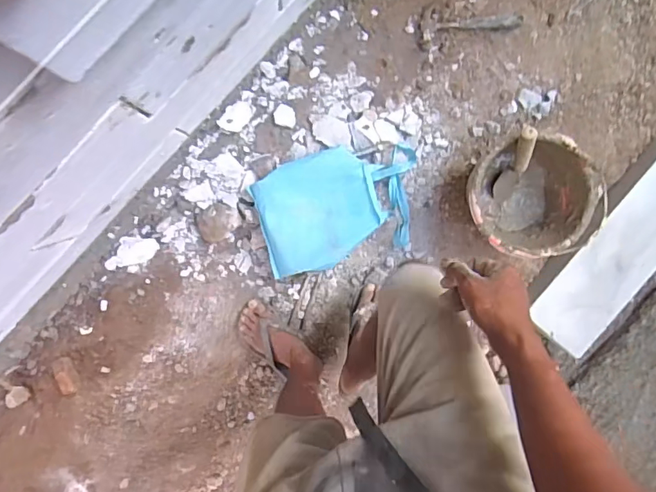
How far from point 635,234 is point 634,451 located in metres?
0.50

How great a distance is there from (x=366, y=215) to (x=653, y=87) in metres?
0.77

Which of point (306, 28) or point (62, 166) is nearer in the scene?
point (62, 166)

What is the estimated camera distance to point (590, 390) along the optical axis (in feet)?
4.28

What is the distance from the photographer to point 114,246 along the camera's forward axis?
120.3 cm

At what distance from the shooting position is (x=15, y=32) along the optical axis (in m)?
0.30

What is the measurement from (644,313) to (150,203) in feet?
4.20

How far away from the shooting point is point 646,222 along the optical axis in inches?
48.40

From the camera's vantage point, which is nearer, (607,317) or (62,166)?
(62,166)

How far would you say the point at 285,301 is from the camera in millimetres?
1289

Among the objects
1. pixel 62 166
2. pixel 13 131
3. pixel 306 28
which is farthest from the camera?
pixel 306 28

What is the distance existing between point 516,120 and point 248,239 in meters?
0.71

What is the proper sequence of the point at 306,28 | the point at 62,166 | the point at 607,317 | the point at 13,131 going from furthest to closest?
the point at 607,317, the point at 306,28, the point at 62,166, the point at 13,131

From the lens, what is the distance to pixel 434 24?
118.0cm

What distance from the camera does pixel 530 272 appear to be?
1331mm

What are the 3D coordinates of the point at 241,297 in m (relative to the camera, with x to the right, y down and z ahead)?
(-0.215, 0.128, 1.271)

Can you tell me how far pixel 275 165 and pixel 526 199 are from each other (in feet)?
1.97

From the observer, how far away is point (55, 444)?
1.25 metres

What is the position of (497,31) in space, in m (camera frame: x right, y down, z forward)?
(0.394, -0.497, 1.177)

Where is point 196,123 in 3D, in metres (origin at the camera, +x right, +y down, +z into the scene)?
(-0.284, -0.264, 1.099)

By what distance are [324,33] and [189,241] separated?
1.932 ft

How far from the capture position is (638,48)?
1217mm

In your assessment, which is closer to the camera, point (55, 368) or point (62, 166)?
point (62, 166)
